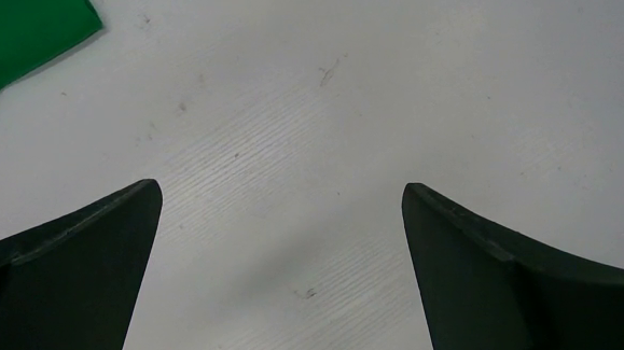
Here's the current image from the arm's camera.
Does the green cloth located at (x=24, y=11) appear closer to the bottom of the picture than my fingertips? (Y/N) N.
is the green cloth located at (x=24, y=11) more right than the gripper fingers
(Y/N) N.
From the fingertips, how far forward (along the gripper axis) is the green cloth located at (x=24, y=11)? 22.3 centimetres.
